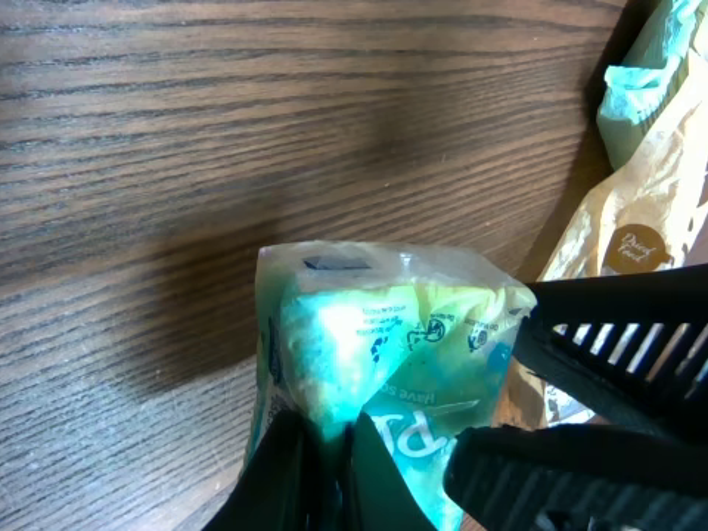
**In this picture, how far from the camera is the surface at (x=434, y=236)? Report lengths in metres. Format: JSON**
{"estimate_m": 0.184}

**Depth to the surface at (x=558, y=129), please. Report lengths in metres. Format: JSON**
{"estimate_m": 0.219}

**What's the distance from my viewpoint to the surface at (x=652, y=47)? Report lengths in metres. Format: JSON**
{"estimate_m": 0.213}

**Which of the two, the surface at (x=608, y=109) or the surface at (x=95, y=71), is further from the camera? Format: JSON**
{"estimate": "surface at (x=608, y=109)"}

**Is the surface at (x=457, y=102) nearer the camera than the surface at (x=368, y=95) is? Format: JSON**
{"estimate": false}

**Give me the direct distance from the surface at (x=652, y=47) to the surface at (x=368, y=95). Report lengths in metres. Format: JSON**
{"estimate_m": 0.149}

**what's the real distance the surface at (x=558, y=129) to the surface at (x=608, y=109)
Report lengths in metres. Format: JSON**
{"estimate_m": 0.023}

